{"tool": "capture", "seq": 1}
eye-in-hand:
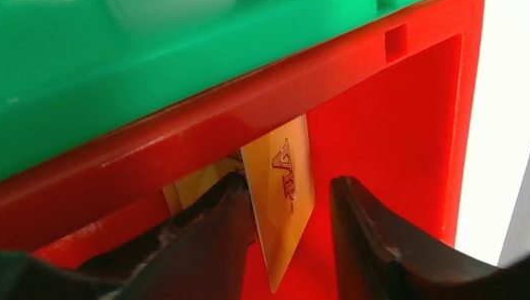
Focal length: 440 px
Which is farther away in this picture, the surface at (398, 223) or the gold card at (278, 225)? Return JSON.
{"estimate": "gold card at (278, 225)"}

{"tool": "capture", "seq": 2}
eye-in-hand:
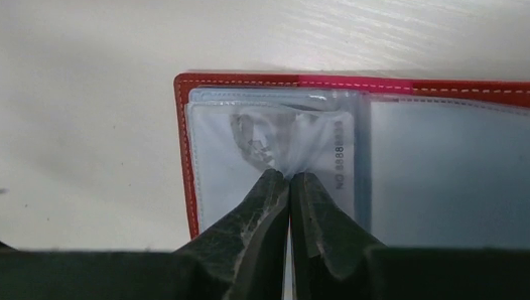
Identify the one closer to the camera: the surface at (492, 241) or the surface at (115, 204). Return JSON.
{"estimate": "surface at (492, 241)"}

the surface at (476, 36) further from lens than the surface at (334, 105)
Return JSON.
{"estimate": false}

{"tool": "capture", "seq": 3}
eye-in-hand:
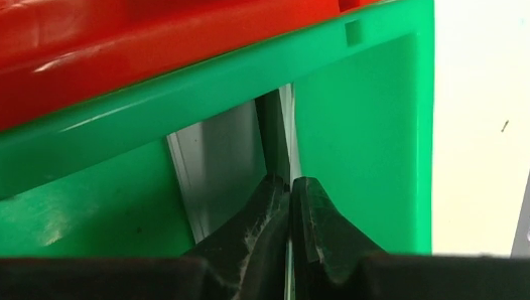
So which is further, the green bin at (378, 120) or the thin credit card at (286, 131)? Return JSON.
{"estimate": "thin credit card"}

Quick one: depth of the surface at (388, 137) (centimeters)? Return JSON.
{"estimate_cm": 14.9}

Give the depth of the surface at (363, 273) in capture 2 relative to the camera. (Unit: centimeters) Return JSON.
{"estimate_cm": 4.0}

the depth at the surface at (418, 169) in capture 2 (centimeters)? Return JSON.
{"estimate_cm": 14.7}

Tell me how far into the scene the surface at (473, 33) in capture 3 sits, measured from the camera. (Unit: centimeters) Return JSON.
{"estimate_cm": 27.8}

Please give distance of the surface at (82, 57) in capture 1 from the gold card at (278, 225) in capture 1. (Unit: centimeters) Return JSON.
{"estimate_cm": 10.1}

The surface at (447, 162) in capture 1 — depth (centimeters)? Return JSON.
{"estimate_cm": 12.2}

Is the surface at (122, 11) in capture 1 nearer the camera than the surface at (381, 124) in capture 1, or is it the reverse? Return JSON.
{"estimate": "surface at (122, 11) in capture 1"}

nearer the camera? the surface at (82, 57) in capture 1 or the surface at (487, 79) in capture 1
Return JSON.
{"estimate": "surface at (82, 57) in capture 1"}

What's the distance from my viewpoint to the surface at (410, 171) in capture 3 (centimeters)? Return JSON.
{"estimate_cm": 14.7}

